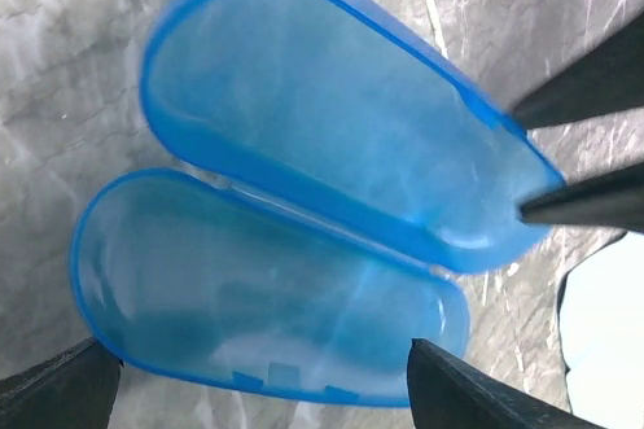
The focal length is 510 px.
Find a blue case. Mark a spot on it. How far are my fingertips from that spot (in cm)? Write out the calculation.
Where the fingertips would meet: pixel (261, 348), depth ≈ 14.9 cm
Blue case: pixel (281, 284), depth ≈ 18.5 cm
Forward = object depth − fingertip depth = 18.5 − 14.9 = 3.6 cm
Right of the fingertips ≈ 0.6 cm
Down from the fingertips ≈ -1.9 cm
Total distance = √(forward² + right² + down²) = √(3.6² + 0.6² + (-1.9)²) = 4.1 cm
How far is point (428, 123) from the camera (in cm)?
19.6
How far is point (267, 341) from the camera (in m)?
0.188
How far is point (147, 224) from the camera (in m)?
0.157
